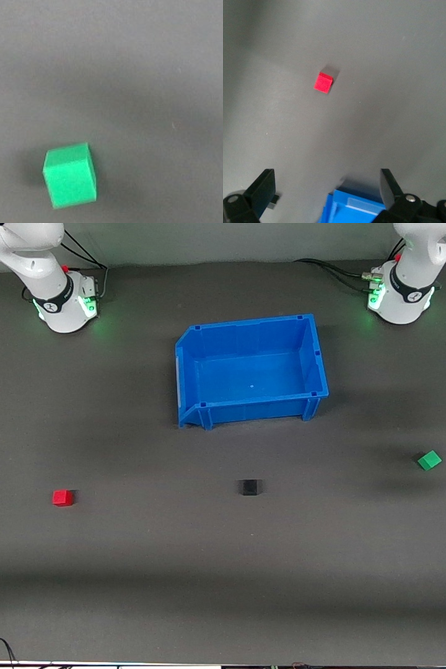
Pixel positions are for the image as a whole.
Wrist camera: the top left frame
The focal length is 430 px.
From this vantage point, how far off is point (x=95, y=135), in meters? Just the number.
0.352
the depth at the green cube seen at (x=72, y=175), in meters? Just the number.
0.326
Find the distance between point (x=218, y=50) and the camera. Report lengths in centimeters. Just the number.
33.6
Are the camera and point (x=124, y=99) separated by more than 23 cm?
Yes.
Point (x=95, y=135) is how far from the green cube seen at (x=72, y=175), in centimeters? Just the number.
4.3
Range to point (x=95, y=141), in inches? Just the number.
14.0
